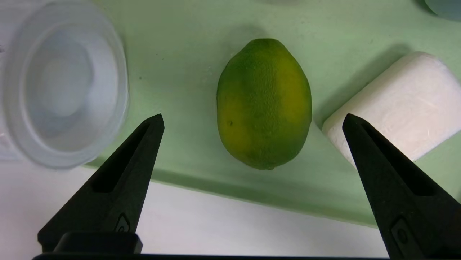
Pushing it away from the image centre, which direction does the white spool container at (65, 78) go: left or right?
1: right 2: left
2
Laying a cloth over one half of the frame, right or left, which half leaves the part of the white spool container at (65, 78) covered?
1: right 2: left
2
